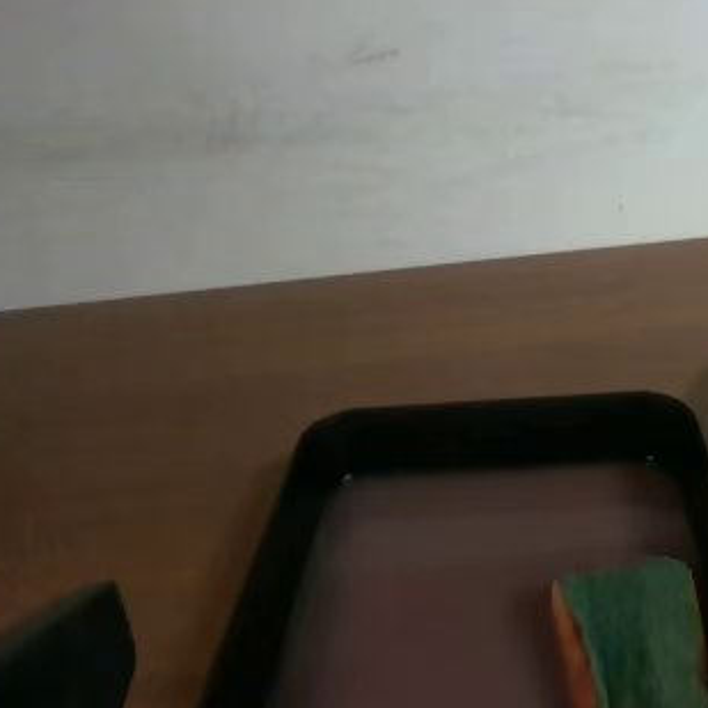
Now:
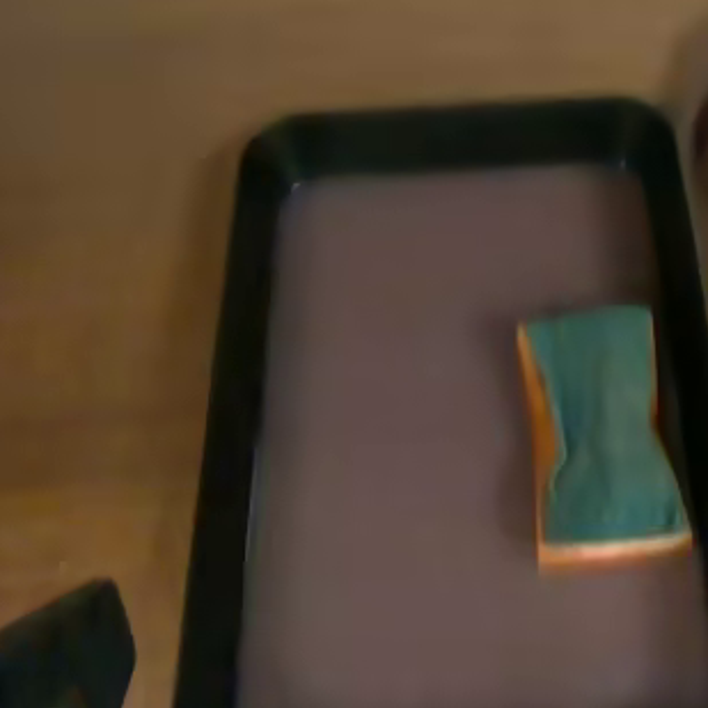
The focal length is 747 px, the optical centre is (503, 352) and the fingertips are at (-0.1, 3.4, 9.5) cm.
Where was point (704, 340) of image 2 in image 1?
out of view
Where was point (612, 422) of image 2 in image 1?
[658, 667]
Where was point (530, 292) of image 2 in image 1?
[566, 564]
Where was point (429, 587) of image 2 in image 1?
out of view
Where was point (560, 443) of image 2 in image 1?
[600, 695]
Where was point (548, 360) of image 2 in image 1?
[584, 610]
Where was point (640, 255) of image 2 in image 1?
[678, 536]
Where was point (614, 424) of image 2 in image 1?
[659, 669]
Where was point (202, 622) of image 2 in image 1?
out of view
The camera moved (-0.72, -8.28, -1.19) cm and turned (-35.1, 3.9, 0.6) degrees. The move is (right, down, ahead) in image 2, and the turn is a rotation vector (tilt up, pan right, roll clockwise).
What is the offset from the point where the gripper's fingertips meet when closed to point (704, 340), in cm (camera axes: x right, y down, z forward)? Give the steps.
Match in image 1: out of view, so can't triangulate
Estimated depth ≈ 28.5 cm
Right of the camera = (x − centre x) × depth / focal length = (704 − 503) × 28.5 / 747 = 7.7 cm
Down from the camera = (y − centre y) × depth / focal length = (340 − 352) × 28.5 / 747 = -0.5 cm
From the fingertips = (right, down, depth) − fingertips = (7.7, -0.5, 28.5) − (-0.1, 3.4, 9.5) = (7.8, -3.9, 19.0) cm
Between the fingers? no
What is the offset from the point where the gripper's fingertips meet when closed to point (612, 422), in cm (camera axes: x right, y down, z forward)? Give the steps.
Match in image 1: (658, 667)
Lens distortion: small
Corrected for the turn = (658, 667) rotated by (35.1, -3.9, -0.6) degrees = (598, 188)
Shift in y = 188 − 422 = -234 px
Pixels from centre = 188 − 352 = -164 px
Depth = (focal length × move down − pixels from centre × move ahead) / shift = (747 × (-8.28) − (-164) × (-1.19)) / (-234) = (-6185.16 − 195.16) / (-234) = -6380.32 / (-234) = 27.3 cm
Right of the camera = (x − centre x) × depth / focal length = (612 − 503) × 27.3 / 747 = 4.0 cm
Down from the camera = (y − centre y) × depth / focal length = (422 − 352) × 27.3 / 747 = 2.6 cm
From the fingertips = (right, down, depth) − fingertips = (4.0, 2.6, 27.3) − (-0.1, 3.4, 9.5) = (4.1, -0.8, 17.8) cm
Between the fingers? no
